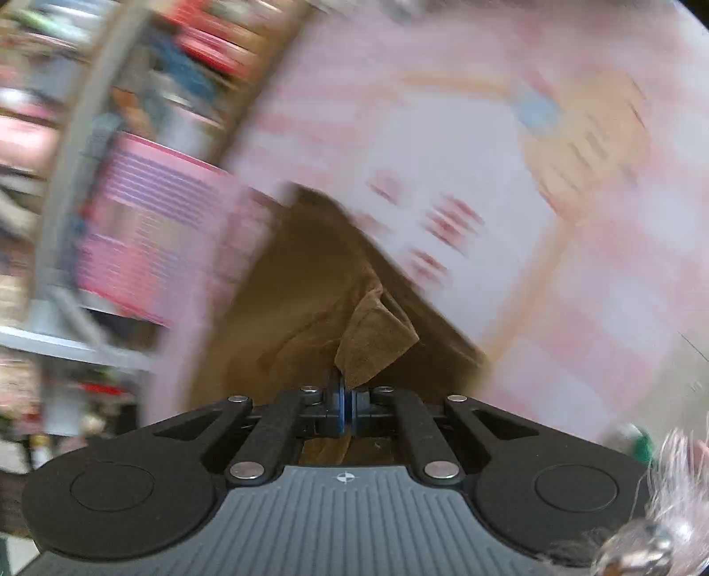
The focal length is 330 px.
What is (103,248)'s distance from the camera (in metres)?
0.524

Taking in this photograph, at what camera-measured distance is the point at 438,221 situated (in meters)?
0.209

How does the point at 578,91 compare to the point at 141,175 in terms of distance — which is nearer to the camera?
the point at 578,91

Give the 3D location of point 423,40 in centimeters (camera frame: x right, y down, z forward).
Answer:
(8.1, -25.5, 25.1)

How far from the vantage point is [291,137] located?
0.396 meters

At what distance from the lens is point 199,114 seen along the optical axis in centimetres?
51.2

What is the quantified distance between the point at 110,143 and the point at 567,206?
25.21 inches

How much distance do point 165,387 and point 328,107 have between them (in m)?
0.611

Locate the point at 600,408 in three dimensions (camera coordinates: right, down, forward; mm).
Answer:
(123, 54, 115)

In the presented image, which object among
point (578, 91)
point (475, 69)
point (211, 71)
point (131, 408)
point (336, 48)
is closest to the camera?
point (578, 91)

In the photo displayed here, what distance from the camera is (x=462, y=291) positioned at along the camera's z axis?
188 millimetres

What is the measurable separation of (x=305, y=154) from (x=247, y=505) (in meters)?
0.371

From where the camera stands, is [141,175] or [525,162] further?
[141,175]

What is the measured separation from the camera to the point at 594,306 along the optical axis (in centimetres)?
12.8

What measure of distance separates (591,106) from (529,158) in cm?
6.0

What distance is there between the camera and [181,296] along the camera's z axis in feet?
1.914

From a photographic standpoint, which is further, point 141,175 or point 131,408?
point 131,408

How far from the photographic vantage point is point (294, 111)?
0.413 m

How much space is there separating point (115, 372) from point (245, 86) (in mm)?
753

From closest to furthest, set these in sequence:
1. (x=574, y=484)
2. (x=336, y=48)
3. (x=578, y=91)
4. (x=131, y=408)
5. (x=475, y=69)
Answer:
(x=574, y=484)
(x=578, y=91)
(x=475, y=69)
(x=336, y=48)
(x=131, y=408)

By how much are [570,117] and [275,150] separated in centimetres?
37.4

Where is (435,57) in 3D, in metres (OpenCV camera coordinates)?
(0.084, -0.215, 0.235)

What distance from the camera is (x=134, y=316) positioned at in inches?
23.95
